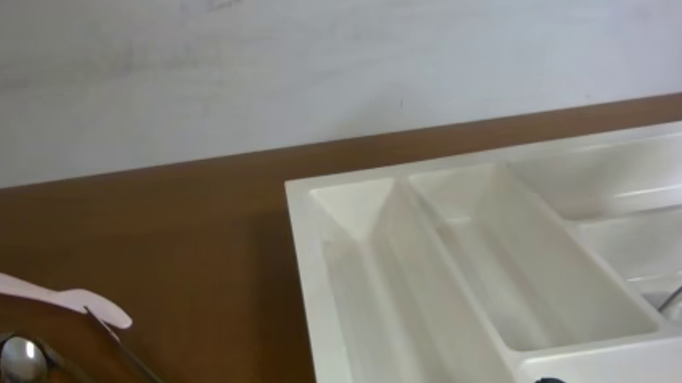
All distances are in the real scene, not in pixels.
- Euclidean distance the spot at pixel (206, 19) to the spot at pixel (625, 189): 43.2 cm
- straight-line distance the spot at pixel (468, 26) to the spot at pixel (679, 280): 34.2 cm
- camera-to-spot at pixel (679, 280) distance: 36.9 cm
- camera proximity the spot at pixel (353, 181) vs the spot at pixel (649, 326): the spot at pixel (649, 326)
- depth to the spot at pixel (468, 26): 59.6 cm
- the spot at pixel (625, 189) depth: 46.3 cm
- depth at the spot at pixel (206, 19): 55.4 cm
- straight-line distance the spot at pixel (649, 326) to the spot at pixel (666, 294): 9.8 cm
